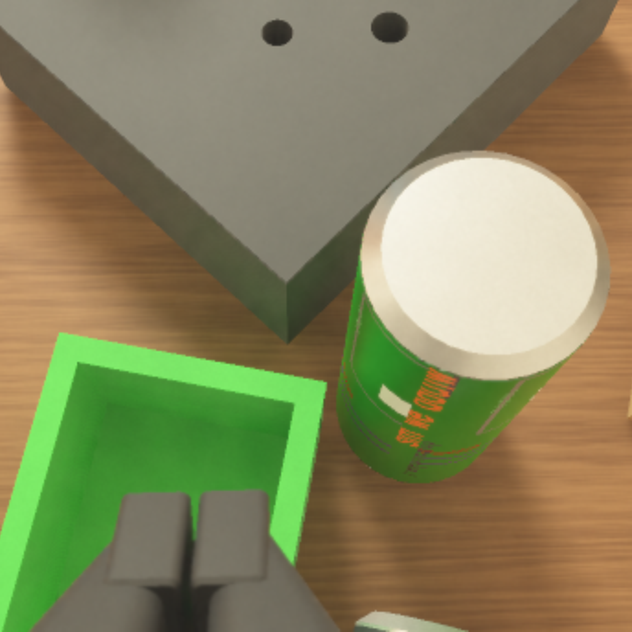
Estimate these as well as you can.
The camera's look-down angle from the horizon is 70 deg.
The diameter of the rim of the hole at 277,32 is 0.4 inches.
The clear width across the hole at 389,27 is 0.5 inches.
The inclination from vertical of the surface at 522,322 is 90 deg.
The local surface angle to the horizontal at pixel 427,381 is 90 deg.
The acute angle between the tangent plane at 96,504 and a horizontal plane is 0 deg.
